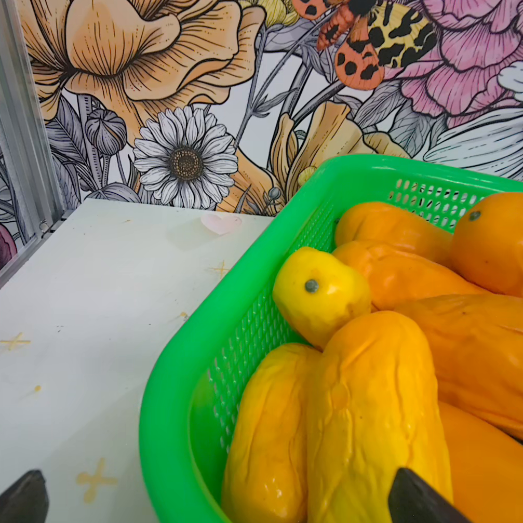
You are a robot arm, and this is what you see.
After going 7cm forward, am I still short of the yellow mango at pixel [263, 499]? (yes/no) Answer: no
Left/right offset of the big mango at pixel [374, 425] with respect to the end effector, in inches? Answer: 2.3in to the right
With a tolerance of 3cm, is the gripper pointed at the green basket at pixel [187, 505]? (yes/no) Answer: yes
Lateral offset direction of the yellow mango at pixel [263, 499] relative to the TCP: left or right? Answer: right
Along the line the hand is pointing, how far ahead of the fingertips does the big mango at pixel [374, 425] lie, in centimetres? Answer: approximately 3.5cm
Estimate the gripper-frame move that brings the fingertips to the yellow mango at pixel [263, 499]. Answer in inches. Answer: 0.7in to the right, 2.0in down and 1.3in forward
